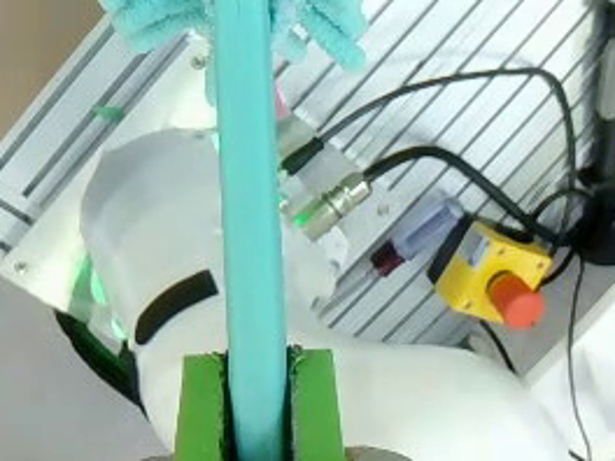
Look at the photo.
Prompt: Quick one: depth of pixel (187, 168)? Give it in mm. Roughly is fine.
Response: About 567 mm.

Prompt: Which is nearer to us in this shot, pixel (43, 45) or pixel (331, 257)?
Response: Pixel (43, 45).

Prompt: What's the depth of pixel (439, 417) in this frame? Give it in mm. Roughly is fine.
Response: About 340 mm.

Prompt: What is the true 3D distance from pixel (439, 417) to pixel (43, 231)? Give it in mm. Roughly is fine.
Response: About 380 mm.

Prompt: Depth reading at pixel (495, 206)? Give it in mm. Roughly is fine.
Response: About 745 mm.

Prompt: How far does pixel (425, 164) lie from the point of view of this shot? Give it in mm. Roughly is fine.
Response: About 701 mm.

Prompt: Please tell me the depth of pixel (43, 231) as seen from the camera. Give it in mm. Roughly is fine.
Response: About 614 mm.

